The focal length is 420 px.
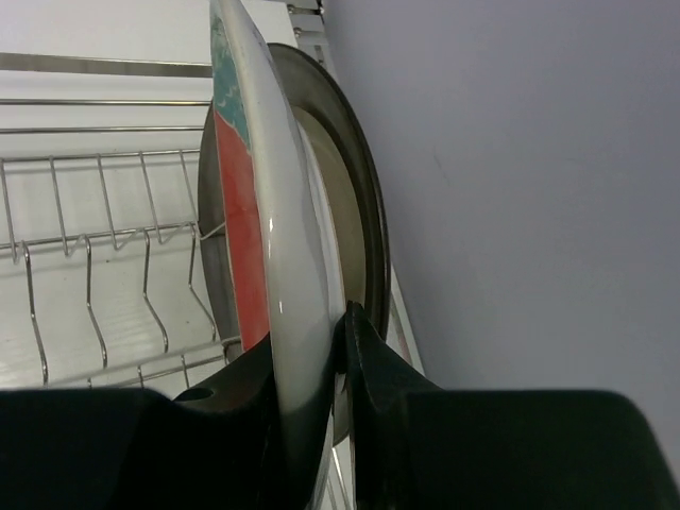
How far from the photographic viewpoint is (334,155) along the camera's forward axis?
18.2cm

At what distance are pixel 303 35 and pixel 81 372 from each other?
15.93 inches

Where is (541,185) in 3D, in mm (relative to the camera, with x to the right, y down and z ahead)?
(145, -53, 304)

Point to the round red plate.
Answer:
(242, 227)

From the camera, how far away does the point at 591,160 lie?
0.270m

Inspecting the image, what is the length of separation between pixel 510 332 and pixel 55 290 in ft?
1.166

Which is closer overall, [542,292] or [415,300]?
[542,292]

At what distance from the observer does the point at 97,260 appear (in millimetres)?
317

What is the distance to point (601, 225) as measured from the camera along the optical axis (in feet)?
0.892

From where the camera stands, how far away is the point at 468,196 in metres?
0.364

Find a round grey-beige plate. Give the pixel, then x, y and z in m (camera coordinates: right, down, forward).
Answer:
(360, 213), at (0.008, -0.018, 0.172)

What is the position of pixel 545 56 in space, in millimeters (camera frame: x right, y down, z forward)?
(138, -137, 282)

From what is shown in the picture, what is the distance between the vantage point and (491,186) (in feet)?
1.120

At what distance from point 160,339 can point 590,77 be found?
1.152 ft

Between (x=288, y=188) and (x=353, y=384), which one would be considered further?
(x=288, y=188)

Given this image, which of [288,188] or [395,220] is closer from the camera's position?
[288,188]

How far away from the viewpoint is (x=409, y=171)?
1.386 ft

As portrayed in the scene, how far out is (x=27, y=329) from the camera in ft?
0.947

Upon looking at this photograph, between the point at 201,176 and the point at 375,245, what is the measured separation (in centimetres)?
20.3
